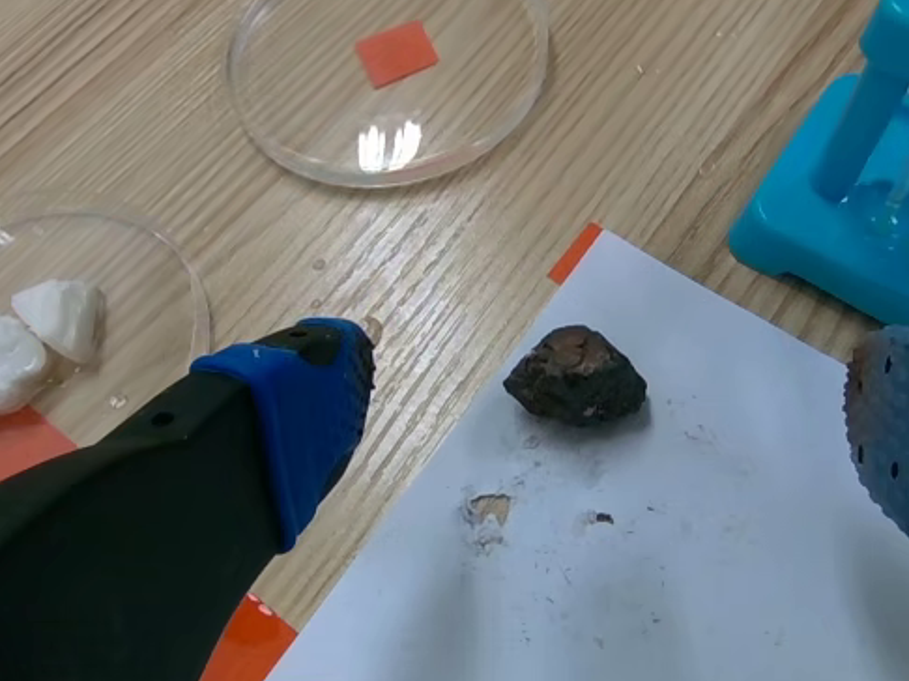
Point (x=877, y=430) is 5 cm above the table.
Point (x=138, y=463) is 9 cm above the table.
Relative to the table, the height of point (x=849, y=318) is 0 cm.
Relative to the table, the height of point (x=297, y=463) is 6 cm.
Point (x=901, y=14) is 7 cm above the table.
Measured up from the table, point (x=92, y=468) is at 9 cm.
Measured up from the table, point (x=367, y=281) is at 0 cm.
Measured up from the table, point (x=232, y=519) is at 7 cm.
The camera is 16 cm above the table.
